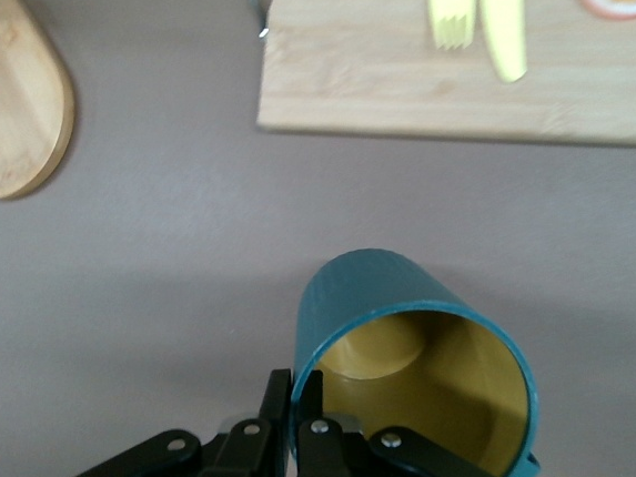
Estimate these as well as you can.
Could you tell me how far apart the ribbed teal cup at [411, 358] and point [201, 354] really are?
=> 15.4cm
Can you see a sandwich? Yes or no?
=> no
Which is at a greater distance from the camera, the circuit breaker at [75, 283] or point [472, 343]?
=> not in frame
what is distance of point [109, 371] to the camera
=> 32.4cm
